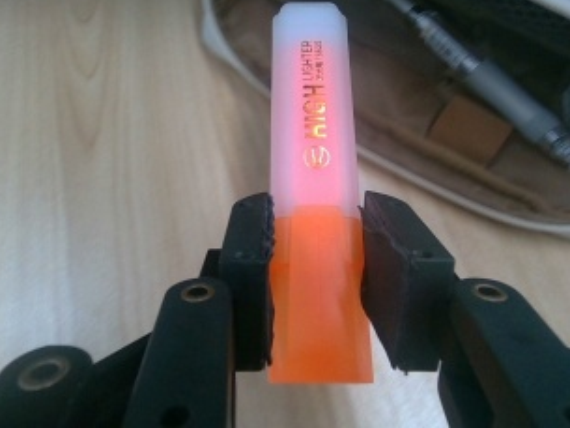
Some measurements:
[request] Of the two, the orange highlighter at (322, 328) and the pencil case at (434, 135), which one is farther back?
[reply] pencil case
[request] Any idea how wide the orange highlighter at (322, 328) is in centimetres?
[reply] 2.0
